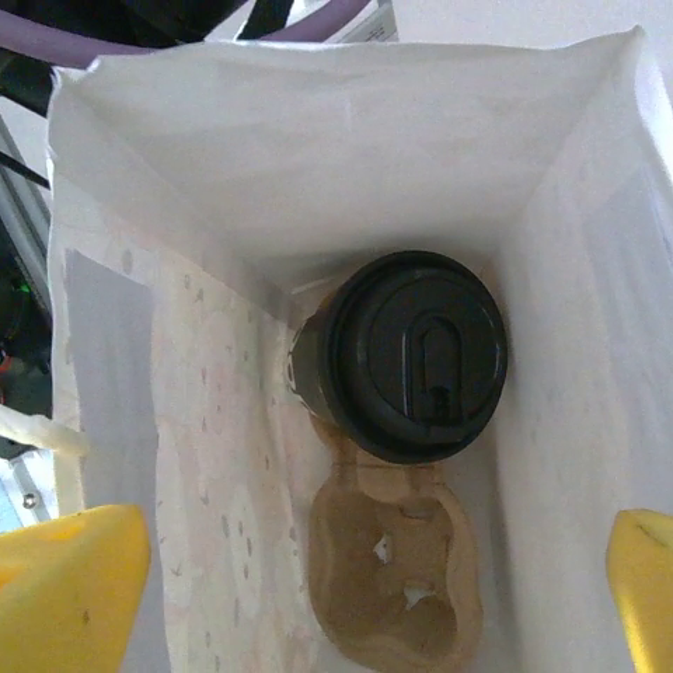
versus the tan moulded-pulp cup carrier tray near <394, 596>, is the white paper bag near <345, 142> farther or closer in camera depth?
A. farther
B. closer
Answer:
B
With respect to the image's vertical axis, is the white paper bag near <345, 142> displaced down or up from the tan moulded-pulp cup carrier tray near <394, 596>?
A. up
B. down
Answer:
A
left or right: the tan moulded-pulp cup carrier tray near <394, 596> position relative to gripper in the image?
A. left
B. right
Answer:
B
